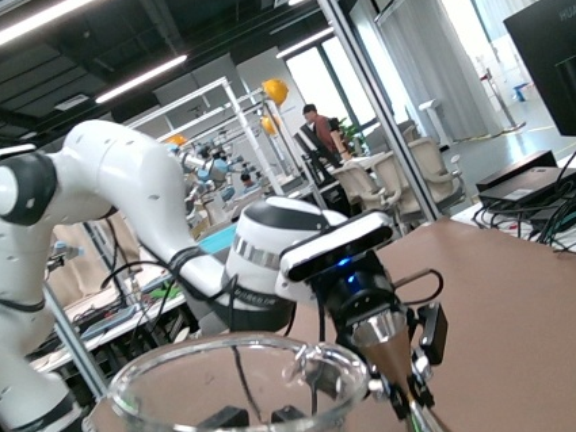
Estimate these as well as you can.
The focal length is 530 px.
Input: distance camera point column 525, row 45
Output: Around 1192 mm.
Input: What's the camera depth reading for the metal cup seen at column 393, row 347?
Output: Around 471 mm.
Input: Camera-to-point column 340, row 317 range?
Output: Around 493 mm.
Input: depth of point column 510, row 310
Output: Around 871 mm.
